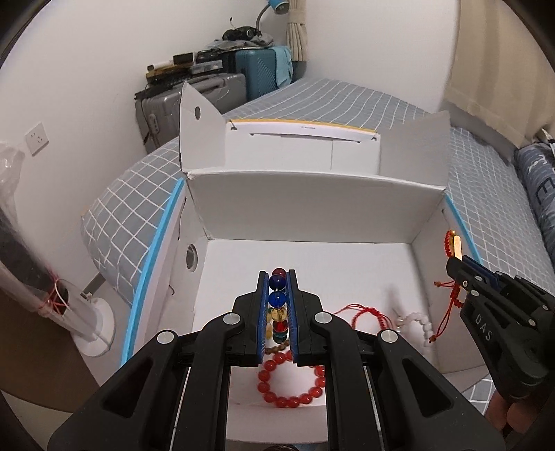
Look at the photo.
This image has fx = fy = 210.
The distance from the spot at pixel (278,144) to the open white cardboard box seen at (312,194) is 23.4 cm.
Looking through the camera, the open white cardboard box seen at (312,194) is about 23.9 cm away.
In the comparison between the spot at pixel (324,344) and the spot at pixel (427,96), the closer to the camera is the spot at pixel (324,344).
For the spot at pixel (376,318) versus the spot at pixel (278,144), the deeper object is the spot at pixel (278,144).
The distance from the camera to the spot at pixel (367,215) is 26.2 cm.
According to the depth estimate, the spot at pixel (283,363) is 20.4 cm from the camera.
